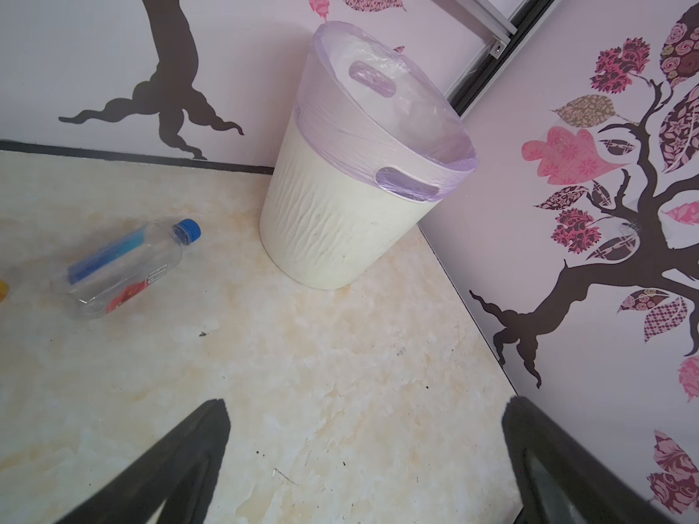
Which item is farther from the fingertips of the robot's gripper, the blue cap @ 188,226 or the bin @ 378,153? -> blue cap
Is advancing the gripper 160 millimetres enough to take its fingertips past the blue label @ 121,246? True or false? -> False
Lateral alignment with the blue label @ 121,246: which direction should the gripper move? -> left
if the gripper shifts left, is it moving away from the blue-capped bottle @ 104,279? True or false? -> False
In the image, to move the blue-capped bottle @ 104,279 to the bin @ 378,153, is the direction down or up? -> up
